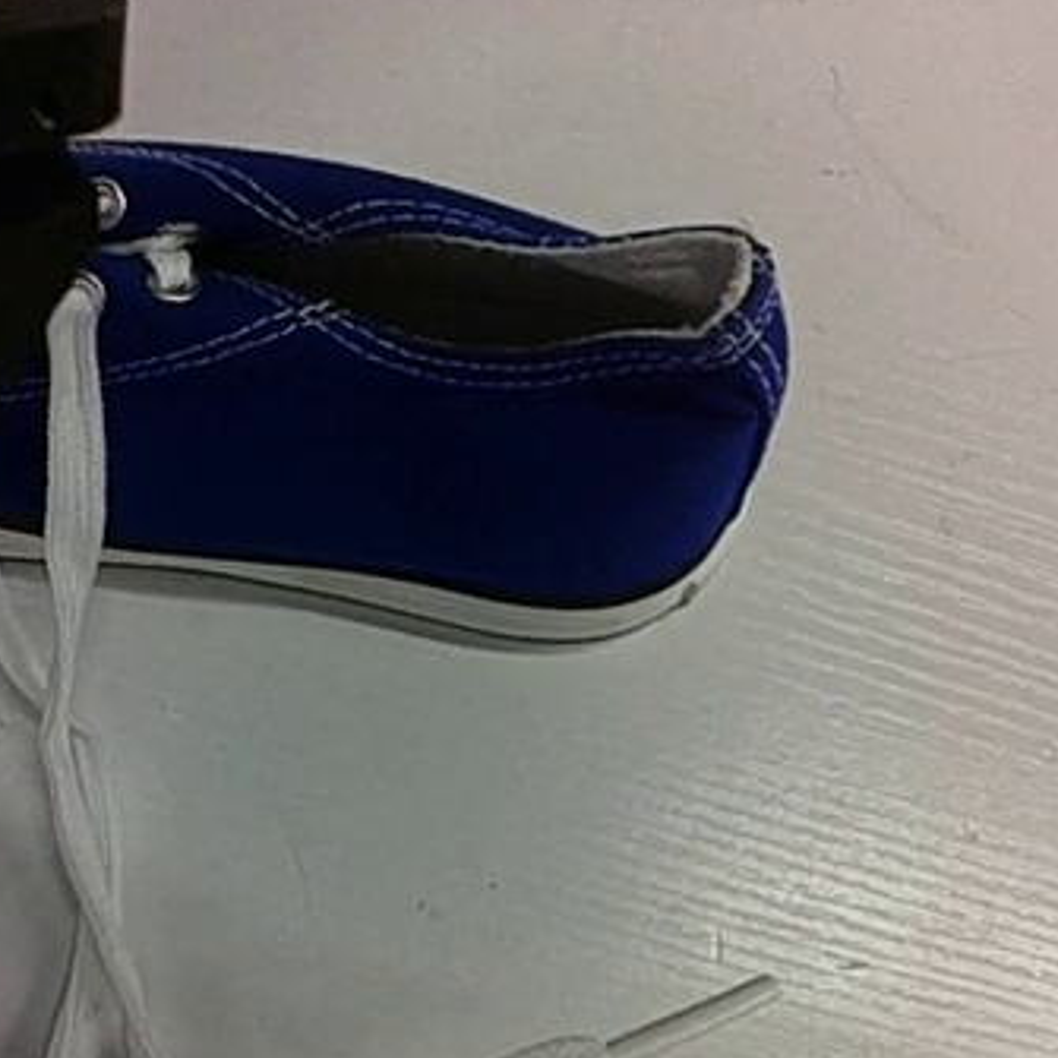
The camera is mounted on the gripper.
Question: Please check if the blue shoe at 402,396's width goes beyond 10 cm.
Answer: no

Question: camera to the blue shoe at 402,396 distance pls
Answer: 17.2 cm

